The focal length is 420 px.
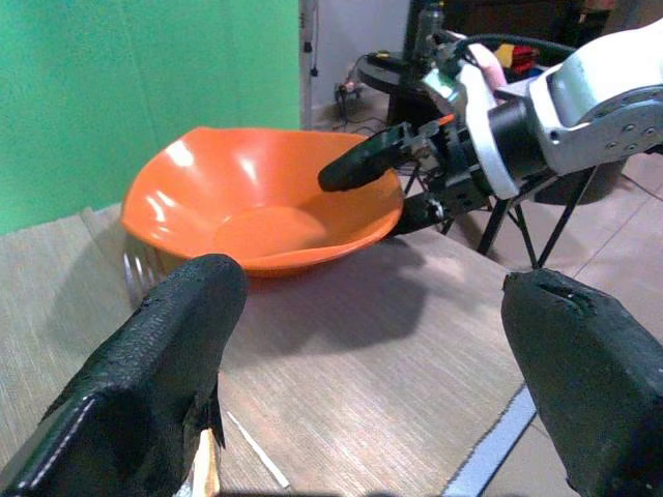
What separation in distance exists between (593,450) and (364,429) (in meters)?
0.150

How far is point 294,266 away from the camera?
0.221m

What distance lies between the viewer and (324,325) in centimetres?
25.9

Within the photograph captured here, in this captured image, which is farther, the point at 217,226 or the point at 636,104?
the point at 217,226

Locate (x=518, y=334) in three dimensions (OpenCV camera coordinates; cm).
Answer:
(4.2, 1.9, 9.5)

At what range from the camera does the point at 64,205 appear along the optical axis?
331 millimetres

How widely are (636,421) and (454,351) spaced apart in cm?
19.0

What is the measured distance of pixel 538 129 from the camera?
0.225 m

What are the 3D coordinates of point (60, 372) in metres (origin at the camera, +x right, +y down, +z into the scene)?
(-0.145, 0.065, 0.226)

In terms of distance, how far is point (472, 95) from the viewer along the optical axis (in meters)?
0.254

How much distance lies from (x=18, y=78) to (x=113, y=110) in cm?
6.1

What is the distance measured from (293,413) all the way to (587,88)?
0.217 meters

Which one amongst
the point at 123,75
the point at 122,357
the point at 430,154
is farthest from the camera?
the point at 123,75

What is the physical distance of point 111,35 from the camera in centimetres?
30.1

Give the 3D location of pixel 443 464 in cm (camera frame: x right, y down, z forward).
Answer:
(5.1, 9.8, 19.2)

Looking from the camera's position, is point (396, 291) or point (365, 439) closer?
point (365, 439)

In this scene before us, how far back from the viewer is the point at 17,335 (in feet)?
0.800

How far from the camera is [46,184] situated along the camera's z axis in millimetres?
315

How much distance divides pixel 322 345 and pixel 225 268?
0.165 metres

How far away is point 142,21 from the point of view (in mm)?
311

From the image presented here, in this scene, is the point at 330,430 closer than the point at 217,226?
Yes

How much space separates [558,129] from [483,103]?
5.1 centimetres

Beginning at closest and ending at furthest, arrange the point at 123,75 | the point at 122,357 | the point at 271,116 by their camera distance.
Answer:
the point at 122,357 < the point at 123,75 < the point at 271,116
